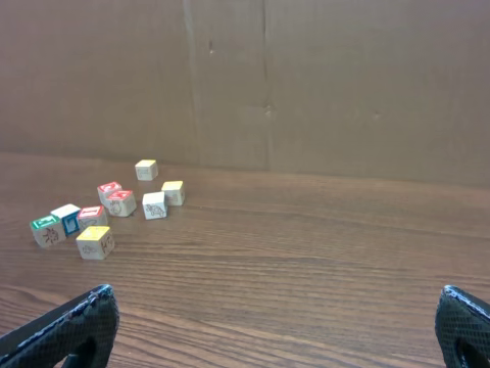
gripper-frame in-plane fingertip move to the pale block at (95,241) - left: 0.220 m; down: 0.161 m
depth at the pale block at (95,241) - 0.401 m
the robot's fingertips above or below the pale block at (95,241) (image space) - below
